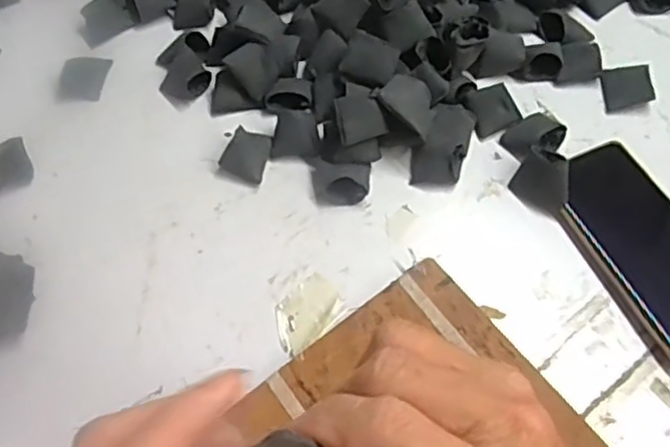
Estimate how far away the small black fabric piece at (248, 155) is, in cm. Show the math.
Opposite edges: (255, 132), (239, 180)
Actual size ≈ 3.9 cm
Size in pixels = sqrt((255 - 239)^2 + (180 - 132)^2) = 51 px
Focal length ≈ 670 px
Depth = focal length * actual size / size in pixels = 670 * 3.9 / 51 = 51.2 cm
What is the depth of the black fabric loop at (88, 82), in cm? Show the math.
Opposite edges: (58, 97), (111, 60)
Actual size ≈ 5.6 cm
Size in pixels = sqrt((111 - 58)^2 + (97 - 60)^2) = 65 px
Depth = focal length * actual size / size in pixels = 670 * 5.6 / 65 = 57.7 cm
